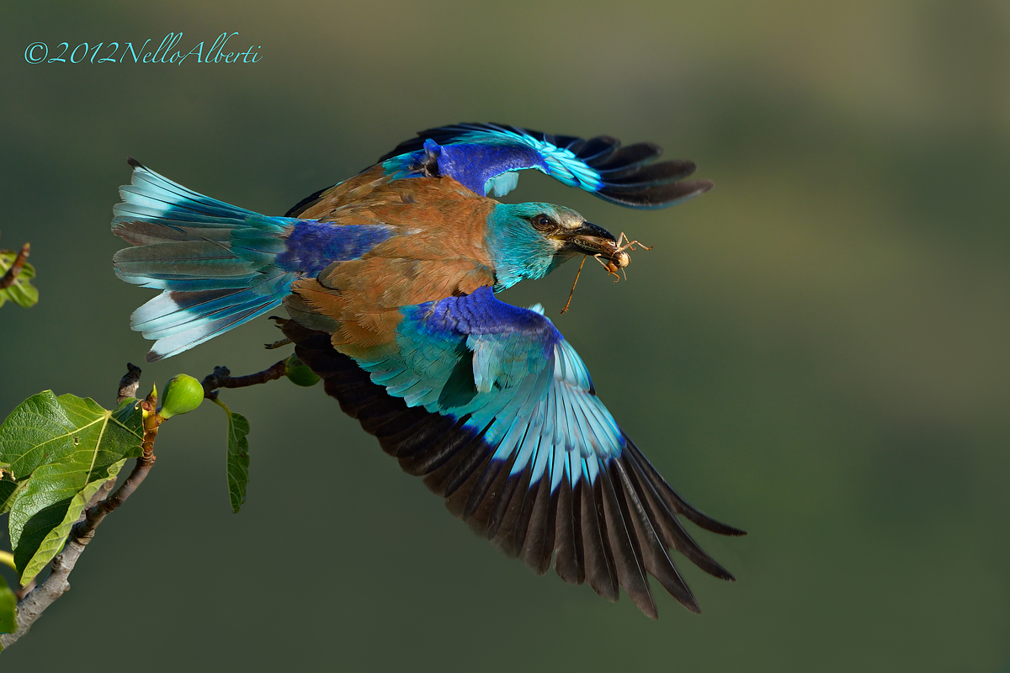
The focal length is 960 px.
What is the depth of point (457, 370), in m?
0.54
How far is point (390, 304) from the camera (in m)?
0.55
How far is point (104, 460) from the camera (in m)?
0.43
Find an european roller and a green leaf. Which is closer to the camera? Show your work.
European roller: pixel (445, 331), depth ~ 54.5 cm
Green leaf: pixel (237, 456), depth ~ 47.5 cm
Comparison: 47.5 < 54.5
Closer: green leaf
